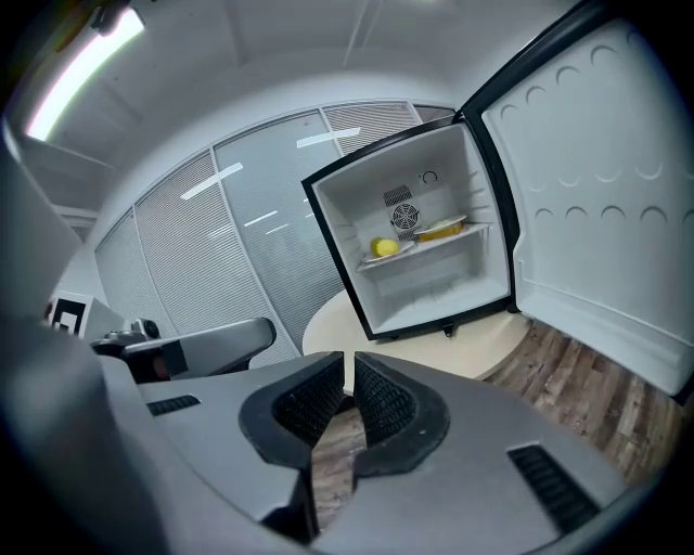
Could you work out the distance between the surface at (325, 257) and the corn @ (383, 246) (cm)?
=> about 104.0 centimetres
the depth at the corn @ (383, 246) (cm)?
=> about 39.6 centimetres
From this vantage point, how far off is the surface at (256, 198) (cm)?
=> about 121.2 centimetres
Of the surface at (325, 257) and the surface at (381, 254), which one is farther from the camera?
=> the surface at (325, 257)
